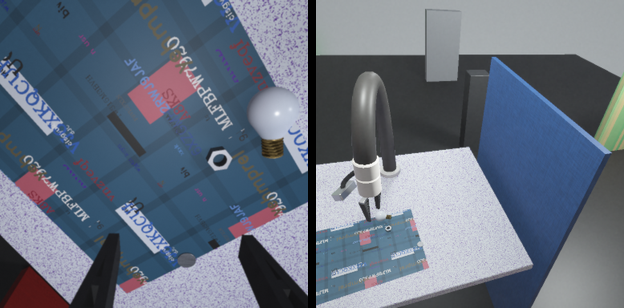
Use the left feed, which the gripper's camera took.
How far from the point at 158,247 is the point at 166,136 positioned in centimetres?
13.2

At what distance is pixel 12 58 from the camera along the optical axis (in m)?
0.196

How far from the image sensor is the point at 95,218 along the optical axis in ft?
0.833

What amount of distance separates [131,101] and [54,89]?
0.069 m

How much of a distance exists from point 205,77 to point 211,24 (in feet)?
0.130

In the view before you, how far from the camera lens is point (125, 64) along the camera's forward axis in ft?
0.648

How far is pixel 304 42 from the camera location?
19.2 centimetres

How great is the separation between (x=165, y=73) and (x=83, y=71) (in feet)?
0.232

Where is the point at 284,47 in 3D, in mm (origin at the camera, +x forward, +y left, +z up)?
(194, -104, 86)

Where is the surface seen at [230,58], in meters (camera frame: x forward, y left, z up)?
(0.196, -0.062, 0.079)

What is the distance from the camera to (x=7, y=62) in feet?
0.646

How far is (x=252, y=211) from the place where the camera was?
24.9 centimetres

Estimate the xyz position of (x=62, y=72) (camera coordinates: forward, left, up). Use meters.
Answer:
(0.200, 0.080, 0.071)

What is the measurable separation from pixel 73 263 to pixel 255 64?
0.287 metres

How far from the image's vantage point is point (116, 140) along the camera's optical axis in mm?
222

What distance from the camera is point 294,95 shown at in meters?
0.179

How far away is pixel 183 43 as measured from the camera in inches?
7.56
